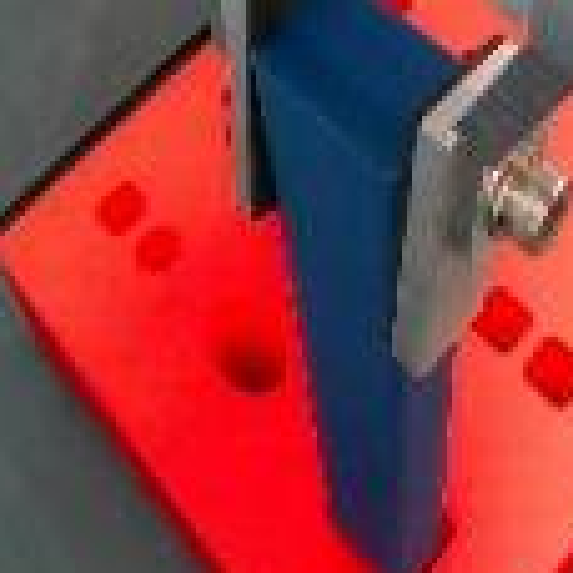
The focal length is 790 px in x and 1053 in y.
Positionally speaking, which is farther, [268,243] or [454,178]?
[268,243]

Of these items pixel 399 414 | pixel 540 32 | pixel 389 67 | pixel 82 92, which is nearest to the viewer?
pixel 540 32

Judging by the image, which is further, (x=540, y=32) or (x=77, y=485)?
(x=77, y=485)

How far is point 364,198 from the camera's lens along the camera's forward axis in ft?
0.435

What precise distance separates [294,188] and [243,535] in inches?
5.18

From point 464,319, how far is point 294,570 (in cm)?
12.8

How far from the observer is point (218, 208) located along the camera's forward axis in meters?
0.325

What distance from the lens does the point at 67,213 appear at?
333 millimetres

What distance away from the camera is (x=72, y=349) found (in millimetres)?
300

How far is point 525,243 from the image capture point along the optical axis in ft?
0.389

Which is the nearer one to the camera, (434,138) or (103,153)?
(434,138)

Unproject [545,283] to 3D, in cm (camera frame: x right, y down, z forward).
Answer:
(9.6, 0.0, 29.1)

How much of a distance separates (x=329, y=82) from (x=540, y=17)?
0.036 m

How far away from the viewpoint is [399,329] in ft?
0.468

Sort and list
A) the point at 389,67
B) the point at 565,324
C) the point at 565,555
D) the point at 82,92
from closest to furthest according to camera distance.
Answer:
the point at 389,67, the point at 565,555, the point at 565,324, the point at 82,92

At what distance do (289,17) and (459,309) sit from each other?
0.049m

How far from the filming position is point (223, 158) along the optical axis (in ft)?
1.110

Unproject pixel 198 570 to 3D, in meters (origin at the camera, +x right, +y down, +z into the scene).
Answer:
(-0.035, 0.084, 0.305)

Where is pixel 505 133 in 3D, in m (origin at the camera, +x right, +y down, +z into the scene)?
(0.032, -0.016, 0.115)

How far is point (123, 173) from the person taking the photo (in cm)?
34.0

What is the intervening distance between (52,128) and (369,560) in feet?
0.826

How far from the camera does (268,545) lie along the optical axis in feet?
0.836
